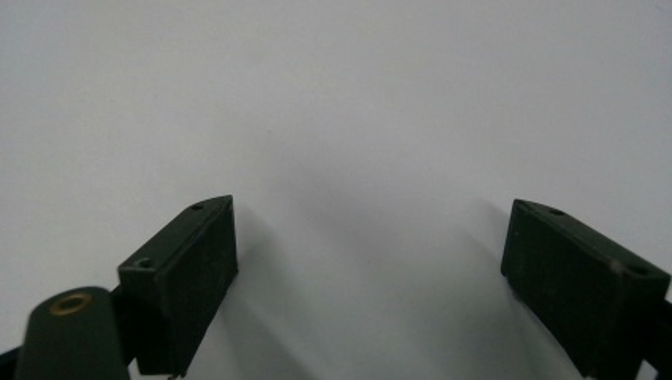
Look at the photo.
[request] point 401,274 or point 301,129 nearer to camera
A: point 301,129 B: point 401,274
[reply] B
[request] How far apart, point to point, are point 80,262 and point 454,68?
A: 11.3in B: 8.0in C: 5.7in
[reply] C
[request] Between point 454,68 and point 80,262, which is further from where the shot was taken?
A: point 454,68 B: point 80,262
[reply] A
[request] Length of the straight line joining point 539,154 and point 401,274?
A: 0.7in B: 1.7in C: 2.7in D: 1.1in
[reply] C
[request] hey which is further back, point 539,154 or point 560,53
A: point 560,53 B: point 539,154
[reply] A
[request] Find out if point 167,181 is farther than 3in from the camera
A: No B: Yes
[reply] B
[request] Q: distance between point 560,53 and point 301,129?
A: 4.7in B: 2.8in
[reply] A
